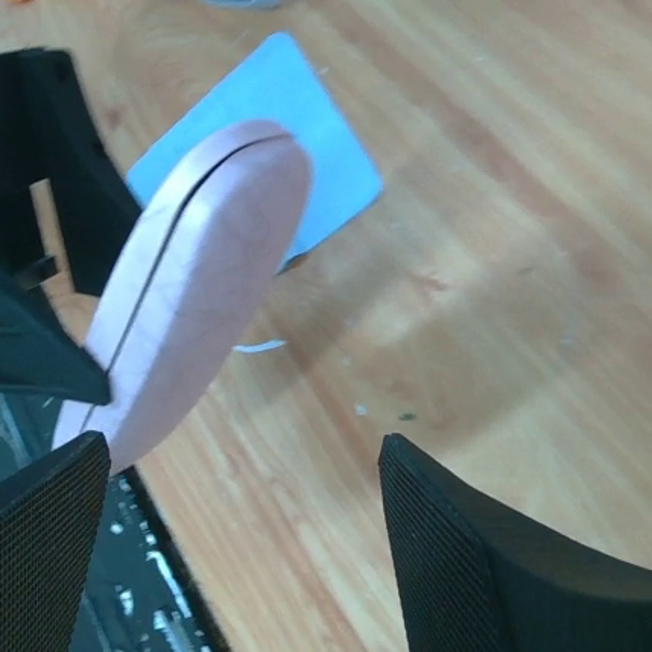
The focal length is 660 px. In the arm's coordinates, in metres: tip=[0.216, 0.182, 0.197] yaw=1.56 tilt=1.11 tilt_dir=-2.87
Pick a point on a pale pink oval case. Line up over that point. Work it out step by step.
Pale pink oval case: at (208, 243)
Going straight down, the gripper lands at: (448, 462)
Offset right in the image ≈ -0.023 m
Offset up in the image ≈ 0.058 m
Image right, in the arm's axes = (cos(yaw), sin(yaw)) = (cos(1.56), sin(1.56)) = (0.011, 1.000)
Image up, in the arm's axes = (-sin(yaw), cos(yaw)) = (-1.000, 0.011)
Move = offset right × image right + offset up × image up = -0.023 × (0.011, 1.000) + 0.058 × (-1.000, 0.011) = (-0.058, -0.022) m
Target = tip + move = (0.216, 0.182) + (-0.058, -0.022) = (0.158, 0.160) m
Distance to move = √((-0.058)² + (-0.022)²) = 0.062 m
Already lined up (within 0.02 m)? 0.062 ≥ 0.02, so no
